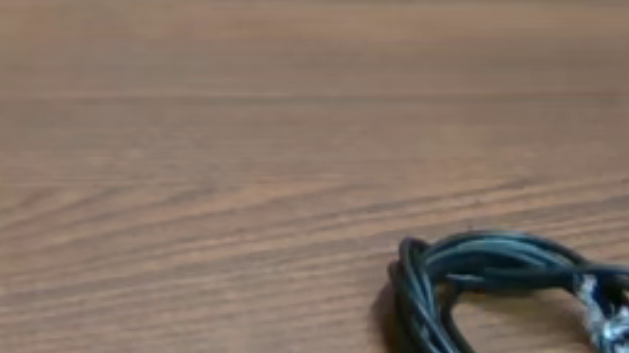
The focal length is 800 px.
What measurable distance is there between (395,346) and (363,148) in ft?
0.49

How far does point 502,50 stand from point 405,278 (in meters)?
0.32

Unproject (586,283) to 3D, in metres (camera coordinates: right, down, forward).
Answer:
(0.112, 0.043, 0.355)

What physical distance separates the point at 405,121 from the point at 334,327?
7.23 inches

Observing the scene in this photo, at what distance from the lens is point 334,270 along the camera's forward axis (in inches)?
14.81

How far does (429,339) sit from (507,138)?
0.21 m

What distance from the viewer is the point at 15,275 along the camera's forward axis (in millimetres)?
336

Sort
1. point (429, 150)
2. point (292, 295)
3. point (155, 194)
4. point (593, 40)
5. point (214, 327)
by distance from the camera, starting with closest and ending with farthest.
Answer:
point (214, 327) → point (292, 295) → point (155, 194) → point (429, 150) → point (593, 40)

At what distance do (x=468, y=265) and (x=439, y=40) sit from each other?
277mm

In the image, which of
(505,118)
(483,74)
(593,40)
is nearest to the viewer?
(505,118)

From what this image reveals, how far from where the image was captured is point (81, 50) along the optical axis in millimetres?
506

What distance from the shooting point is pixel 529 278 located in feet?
1.20

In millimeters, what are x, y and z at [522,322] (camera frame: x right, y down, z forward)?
(89, 62, 370)

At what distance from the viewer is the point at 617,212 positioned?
0.45m

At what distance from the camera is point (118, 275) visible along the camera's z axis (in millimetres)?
348

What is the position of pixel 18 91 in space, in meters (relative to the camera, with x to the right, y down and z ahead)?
(-0.176, -0.050, 0.455)

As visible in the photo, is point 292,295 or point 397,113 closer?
point 292,295

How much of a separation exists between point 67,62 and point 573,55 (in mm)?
374

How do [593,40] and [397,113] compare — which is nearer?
[397,113]

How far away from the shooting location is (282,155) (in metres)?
0.45

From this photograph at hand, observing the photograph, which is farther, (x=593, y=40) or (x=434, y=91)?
(x=593, y=40)

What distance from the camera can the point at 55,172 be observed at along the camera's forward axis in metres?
0.40

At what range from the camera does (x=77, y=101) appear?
455 millimetres
